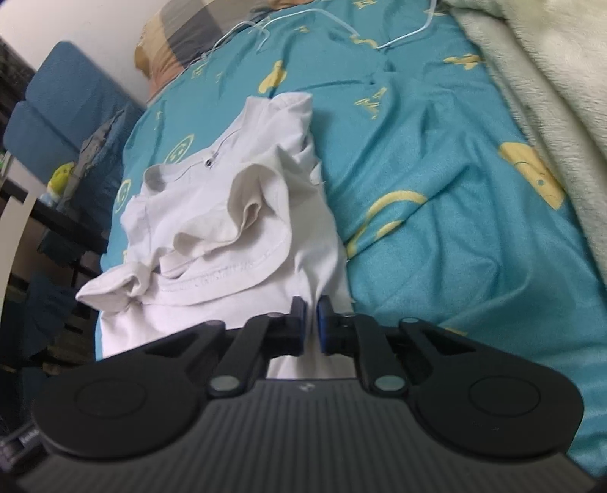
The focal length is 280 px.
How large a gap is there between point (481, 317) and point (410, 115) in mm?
198

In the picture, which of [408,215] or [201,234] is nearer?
[201,234]

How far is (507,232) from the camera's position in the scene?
0.146m

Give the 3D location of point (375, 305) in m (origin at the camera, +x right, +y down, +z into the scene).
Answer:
(0.043, 0.045, 0.173)

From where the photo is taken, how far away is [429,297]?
157 mm

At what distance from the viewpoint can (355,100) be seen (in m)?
0.292

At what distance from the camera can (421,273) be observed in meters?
0.164

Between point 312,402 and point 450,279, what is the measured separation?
5.64 inches

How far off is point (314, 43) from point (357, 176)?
13.51 inches

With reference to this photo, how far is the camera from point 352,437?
41 mm

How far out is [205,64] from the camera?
0.621 metres

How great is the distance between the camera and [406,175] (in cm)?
20.3

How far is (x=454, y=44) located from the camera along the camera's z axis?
0.881 ft

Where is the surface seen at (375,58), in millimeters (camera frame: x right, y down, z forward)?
(93, -246, 328)

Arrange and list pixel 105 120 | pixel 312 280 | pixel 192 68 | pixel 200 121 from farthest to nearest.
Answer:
pixel 105 120 > pixel 192 68 > pixel 200 121 > pixel 312 280

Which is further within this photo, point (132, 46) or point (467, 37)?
point (132, 46)

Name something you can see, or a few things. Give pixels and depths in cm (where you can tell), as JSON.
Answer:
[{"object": "blue chair", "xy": [65, 99]}, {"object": "shirt", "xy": [228, 212], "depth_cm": 16.6}]

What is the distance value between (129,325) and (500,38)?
40.2 centimetres
